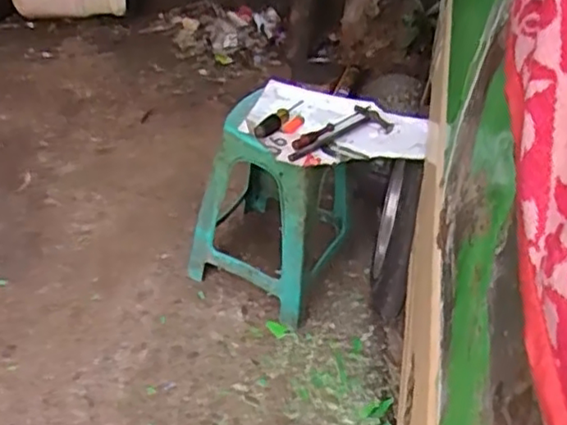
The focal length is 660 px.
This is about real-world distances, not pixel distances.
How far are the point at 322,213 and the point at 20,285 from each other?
2.562ft

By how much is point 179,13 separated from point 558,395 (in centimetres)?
240.3

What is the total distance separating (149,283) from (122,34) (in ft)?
3.940

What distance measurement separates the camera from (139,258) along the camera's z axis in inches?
68.52

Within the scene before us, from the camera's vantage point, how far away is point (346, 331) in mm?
1614

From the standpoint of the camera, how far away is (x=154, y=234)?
5.806ft

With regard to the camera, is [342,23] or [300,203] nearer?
[300,203]

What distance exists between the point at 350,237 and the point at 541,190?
1.340m

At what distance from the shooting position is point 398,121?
4.702 feet

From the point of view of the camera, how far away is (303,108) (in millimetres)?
1438

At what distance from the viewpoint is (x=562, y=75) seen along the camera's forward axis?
21.91 inches

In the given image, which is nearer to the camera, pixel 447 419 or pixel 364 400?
pixel 447 419

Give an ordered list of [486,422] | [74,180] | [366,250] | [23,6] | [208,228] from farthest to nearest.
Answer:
[23,6], [74,180], [366,250], [208,228], [486,422]

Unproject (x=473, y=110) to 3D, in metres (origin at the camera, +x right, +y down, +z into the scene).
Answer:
(0.264, -0.142, 0.917)

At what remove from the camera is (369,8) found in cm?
244.7

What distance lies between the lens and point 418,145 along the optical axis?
4.428 feet

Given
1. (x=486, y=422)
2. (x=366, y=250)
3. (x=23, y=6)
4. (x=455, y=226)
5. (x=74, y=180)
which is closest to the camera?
(x=486, y=422)

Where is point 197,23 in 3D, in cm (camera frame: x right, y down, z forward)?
(-33.4, -73.3, 254.9)

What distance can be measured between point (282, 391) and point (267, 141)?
55.0cm

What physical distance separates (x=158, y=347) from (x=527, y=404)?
114.4 cm

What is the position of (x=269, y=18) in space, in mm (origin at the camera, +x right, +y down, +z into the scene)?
(-53, -734, 2488)

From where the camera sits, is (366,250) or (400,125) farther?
(366,250)

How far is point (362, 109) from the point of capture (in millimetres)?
1436
